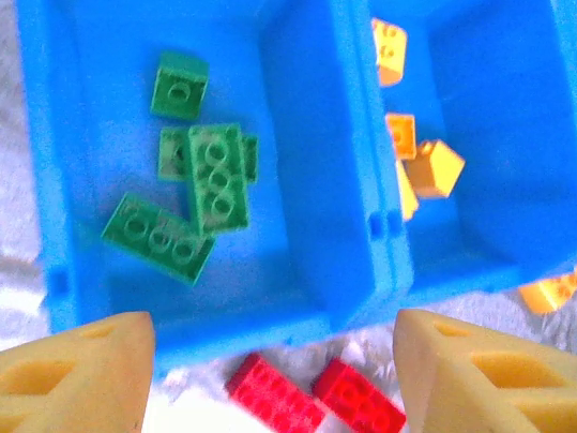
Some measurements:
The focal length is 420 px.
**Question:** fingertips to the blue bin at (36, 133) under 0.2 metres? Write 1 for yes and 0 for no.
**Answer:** 1

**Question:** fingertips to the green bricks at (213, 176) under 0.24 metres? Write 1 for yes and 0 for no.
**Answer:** 1

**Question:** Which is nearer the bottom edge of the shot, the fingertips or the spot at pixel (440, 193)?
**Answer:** the fingertips

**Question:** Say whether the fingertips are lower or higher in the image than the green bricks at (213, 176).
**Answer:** lower

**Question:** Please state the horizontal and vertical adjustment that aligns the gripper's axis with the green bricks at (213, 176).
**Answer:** 0.035 metres to the left; 0.038 metres down

